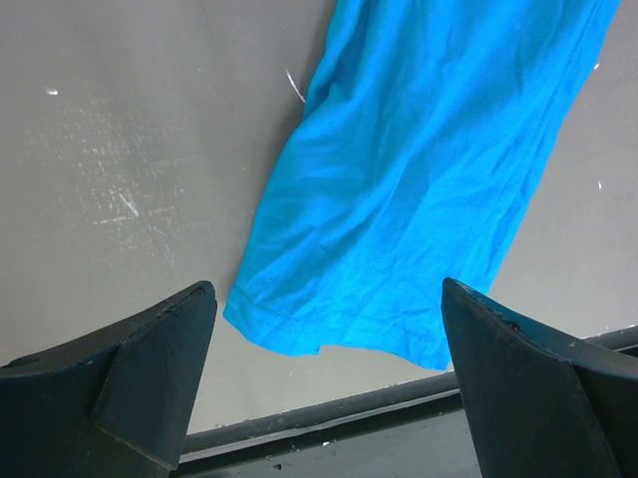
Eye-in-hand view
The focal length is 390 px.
Relative to the gripper, the fabric at [406, 176] is on the right.
To be level with the fabric at [406, 176], the gripper must still advance 0.078 m.
